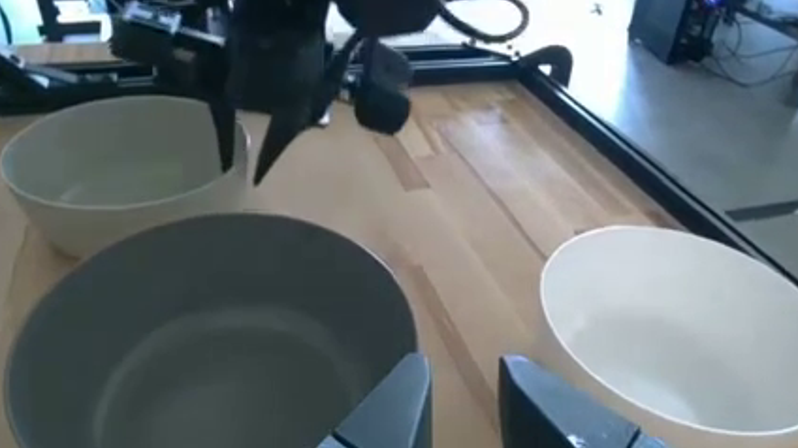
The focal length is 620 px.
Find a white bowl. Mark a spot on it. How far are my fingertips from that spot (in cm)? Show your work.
Where the fingertips would meet: at (480, 383), depth ≈ 10.9 cm
White bowl: at (111, 166), depth ≈ 48.2 cm
Forward = object depth − fingertip depth = 48.2 − 10.9 = 37.3 cm
Right of the fingertips ≈ -25.3 cm
Down from the fingertips ≈ -10.6 cm
Straight-line distance = √(forward² + right² + down²) = √(37.3² + (-25.3)² + (-10.6)²) = 46.3 cm
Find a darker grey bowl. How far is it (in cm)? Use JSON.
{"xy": [217, 337], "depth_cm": 31.5}
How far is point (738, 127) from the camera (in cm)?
277.6
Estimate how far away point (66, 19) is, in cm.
283.8
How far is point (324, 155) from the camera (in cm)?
55.0
